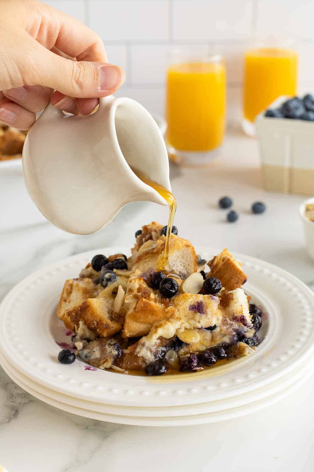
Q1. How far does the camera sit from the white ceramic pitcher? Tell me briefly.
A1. The camera is 18.6 in from the white ceramic pitcher.

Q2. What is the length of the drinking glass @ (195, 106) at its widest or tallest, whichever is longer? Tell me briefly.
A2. close to 4.7 in

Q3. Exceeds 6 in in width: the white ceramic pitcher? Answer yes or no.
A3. no

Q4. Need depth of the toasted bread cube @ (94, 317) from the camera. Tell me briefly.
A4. The depth is 20.3 in.

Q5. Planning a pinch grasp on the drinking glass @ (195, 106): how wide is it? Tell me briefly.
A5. Approximately 2.5 in.

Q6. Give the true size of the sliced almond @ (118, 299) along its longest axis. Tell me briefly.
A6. Around 0.6 in, longest side.

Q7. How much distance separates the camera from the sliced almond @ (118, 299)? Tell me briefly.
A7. Estimated at 20.7 in.

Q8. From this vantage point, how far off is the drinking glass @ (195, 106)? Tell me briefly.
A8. I'd estimate 35.9 in.

